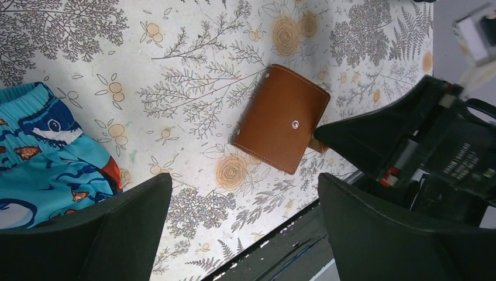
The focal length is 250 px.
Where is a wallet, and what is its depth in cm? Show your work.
Location: (285, 112)
Edge pixels: (261, 160), (303, 77)
Size in the image = sqrt((303 - 261)**2 + (160 - 77)**2) = 93 px
True size ~ 10.4 cm
Distance from the camera = focal length * true size / size in the image = 250 * 10.4 / 93 = 28.0 cm
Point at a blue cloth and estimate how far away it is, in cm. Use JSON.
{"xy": [55, 181], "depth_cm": 17.8}
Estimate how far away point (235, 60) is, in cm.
26.9
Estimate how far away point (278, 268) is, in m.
0.36
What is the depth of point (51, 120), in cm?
16.5
